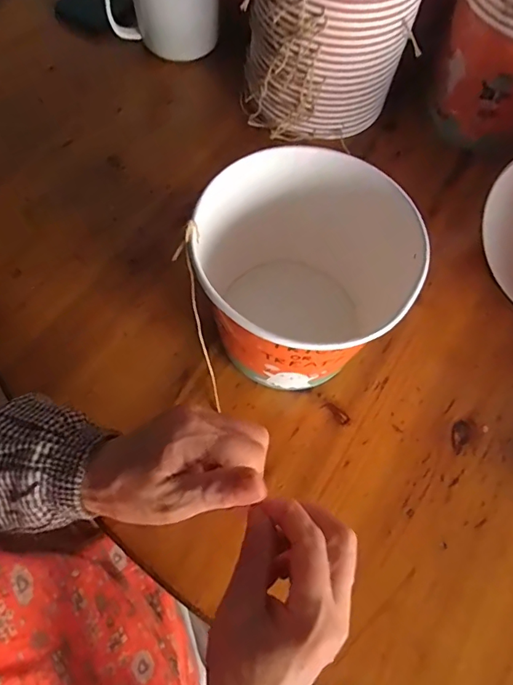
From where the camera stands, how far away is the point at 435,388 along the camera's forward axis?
1.380 feet

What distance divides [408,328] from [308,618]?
0.292 metres

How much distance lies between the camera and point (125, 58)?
0.565m

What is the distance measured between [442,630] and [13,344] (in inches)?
16.62

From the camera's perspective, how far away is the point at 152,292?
1.458 feet

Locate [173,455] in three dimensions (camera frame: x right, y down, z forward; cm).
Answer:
(-4.6, 6.2, 25.2)

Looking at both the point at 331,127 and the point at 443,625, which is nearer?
the point at 443,625

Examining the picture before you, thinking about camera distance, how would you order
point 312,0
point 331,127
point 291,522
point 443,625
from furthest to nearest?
point 331,127 → point 312,0 → point 443,625 → point 291,522

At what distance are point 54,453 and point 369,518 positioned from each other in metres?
0.245

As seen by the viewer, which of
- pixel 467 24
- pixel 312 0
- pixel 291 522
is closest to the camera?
pixel 291 522

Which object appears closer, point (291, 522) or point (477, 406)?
point (291, 522)

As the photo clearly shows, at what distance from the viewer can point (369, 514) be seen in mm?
375

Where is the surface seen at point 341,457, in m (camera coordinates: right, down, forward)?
(0.072, 0.098, 0.393)

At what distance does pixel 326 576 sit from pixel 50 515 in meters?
0.168

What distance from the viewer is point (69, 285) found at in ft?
1.450

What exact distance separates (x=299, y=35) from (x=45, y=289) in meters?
0.336

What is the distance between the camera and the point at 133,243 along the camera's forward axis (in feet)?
1.515

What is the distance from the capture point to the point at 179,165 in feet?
1.659

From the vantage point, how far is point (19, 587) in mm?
272

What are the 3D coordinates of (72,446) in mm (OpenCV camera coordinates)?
(-114, 64, 285)

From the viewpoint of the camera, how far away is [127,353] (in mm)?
420

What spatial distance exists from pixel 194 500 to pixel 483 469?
0.271 m

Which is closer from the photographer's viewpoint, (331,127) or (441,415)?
(441,415)
